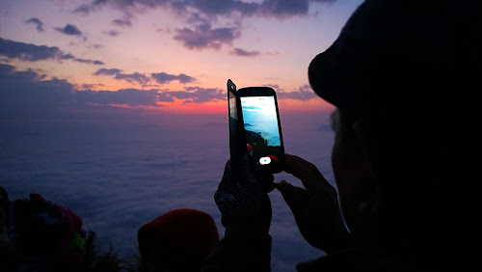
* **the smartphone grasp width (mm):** 67
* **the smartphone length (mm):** 147
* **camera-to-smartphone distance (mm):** 589
